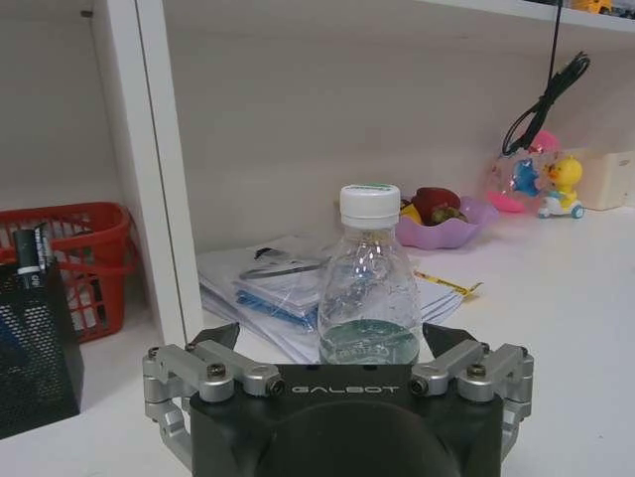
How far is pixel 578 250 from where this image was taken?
606mm

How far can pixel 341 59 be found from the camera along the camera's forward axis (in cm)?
63.5

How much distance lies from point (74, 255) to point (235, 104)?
1.042 feet

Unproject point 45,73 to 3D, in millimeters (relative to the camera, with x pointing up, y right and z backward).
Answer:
(197, -313, -450)

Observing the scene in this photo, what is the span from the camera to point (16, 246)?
30.5 centimetres

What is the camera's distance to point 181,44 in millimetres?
511

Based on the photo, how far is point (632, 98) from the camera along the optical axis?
32.54 inches

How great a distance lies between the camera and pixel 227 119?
0.570m

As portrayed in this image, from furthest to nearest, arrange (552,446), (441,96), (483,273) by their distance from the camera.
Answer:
(441,96) > (483,273) > (552,446)

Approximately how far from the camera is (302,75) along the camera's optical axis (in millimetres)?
608

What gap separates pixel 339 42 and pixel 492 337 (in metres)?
0.500

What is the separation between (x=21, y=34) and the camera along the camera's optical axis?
432 mm

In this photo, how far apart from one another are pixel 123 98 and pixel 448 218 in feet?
1.612

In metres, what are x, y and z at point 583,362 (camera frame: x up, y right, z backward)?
(-0.107, 0.241, -0.341)

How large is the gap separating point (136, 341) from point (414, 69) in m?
0.644

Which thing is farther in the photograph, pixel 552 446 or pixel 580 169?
pixel 580 169

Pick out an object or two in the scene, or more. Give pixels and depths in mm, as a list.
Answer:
- bottle (370, 282): 208 mm
